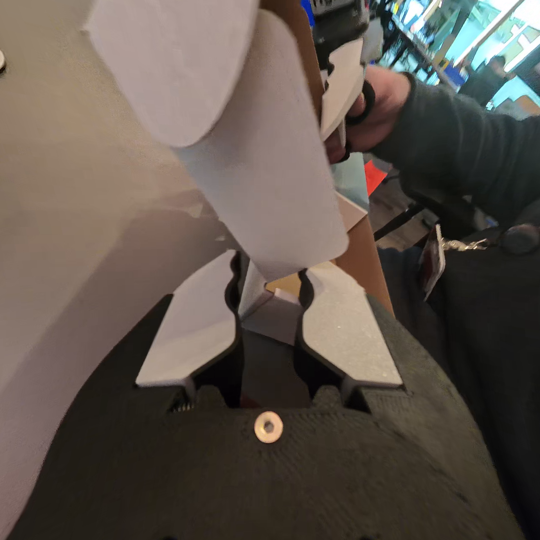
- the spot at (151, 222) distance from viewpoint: 18.3 cm
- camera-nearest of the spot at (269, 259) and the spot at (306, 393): the spot at (269, 259)
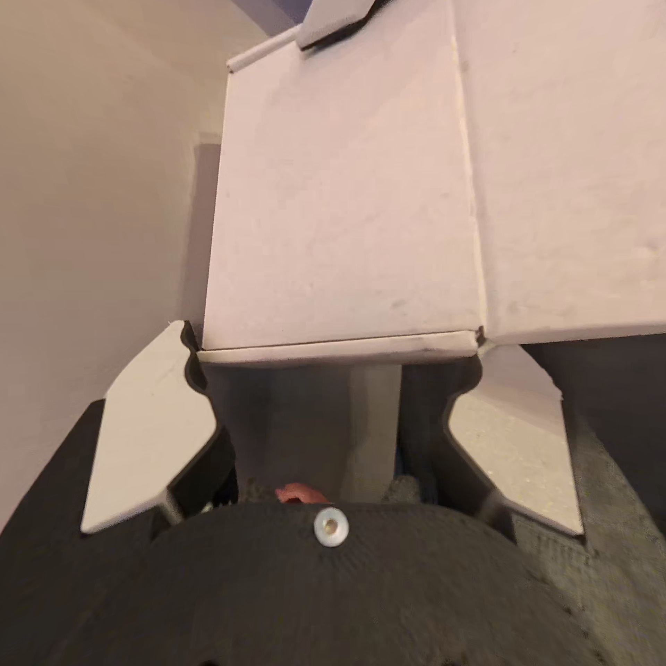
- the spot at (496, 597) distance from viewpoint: 4.1 cm
